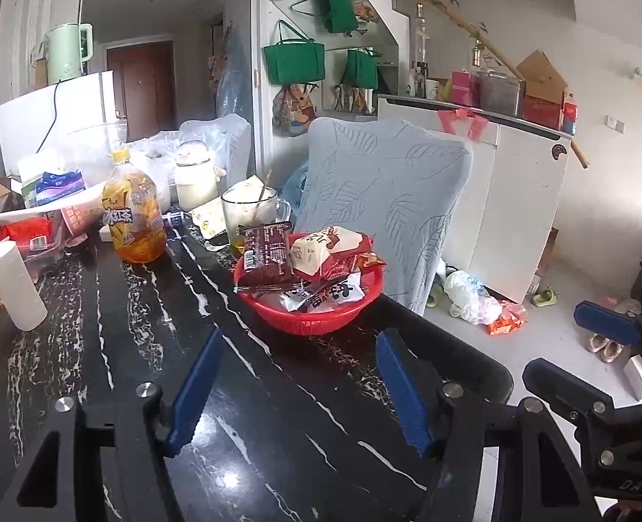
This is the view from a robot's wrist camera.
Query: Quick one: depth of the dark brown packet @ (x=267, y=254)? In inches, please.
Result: 12.2 inches
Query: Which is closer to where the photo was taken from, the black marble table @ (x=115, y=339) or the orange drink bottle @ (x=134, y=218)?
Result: the black marble table
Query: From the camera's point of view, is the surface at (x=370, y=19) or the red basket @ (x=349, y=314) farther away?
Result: the surface at (x=370, y=19)
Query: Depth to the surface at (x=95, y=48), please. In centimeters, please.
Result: 195.1 centimeters
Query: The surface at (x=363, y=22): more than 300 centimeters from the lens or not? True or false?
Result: false
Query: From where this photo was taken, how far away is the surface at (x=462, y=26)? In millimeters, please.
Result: 1296 millimeters
